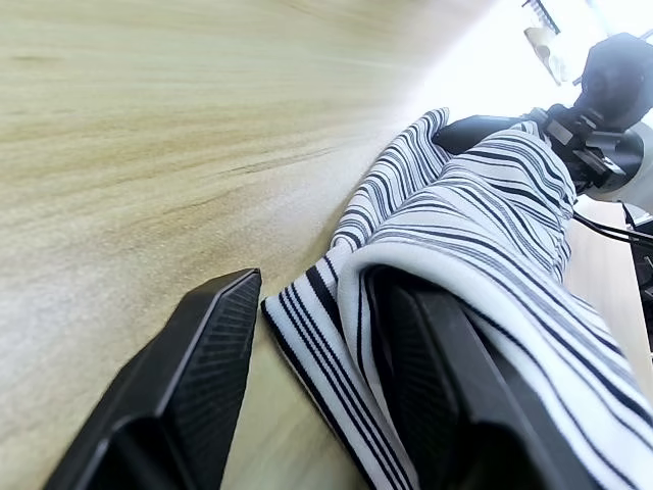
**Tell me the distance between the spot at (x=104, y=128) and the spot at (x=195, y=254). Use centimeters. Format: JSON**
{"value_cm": 4.7}

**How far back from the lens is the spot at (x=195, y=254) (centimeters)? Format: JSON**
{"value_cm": 9.8}

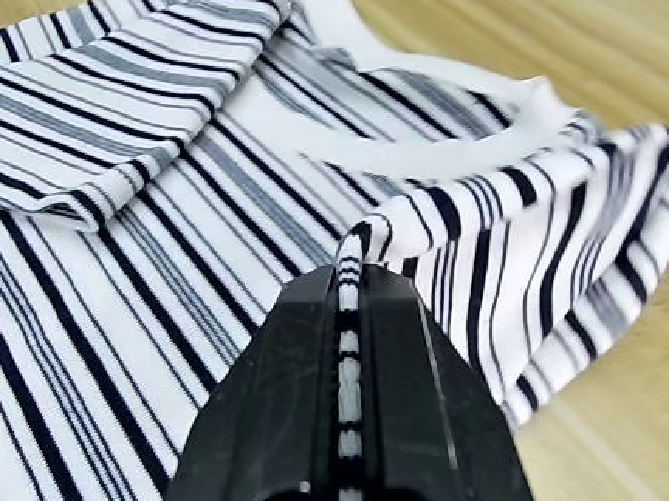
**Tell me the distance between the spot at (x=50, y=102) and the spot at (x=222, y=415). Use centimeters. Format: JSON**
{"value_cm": 17.8}

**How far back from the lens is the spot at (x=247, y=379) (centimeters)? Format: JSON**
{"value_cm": 6.4}

